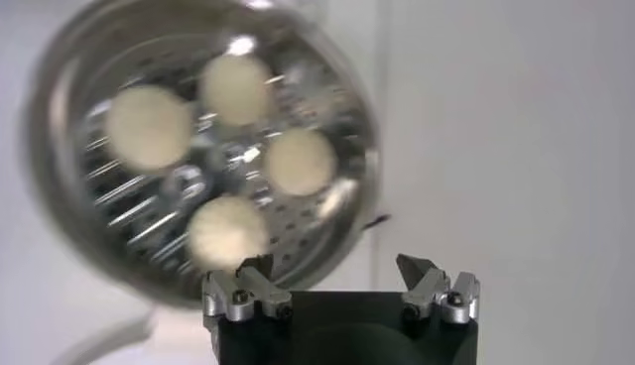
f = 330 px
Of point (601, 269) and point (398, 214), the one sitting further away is point (601, 269).
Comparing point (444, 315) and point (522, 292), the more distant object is point (522, 292).
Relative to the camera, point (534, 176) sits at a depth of 0.686 metres.
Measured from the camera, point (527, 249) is 0.649 metres away.
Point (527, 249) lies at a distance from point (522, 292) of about 0.084 metres.
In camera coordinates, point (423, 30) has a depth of 0.640 metres.
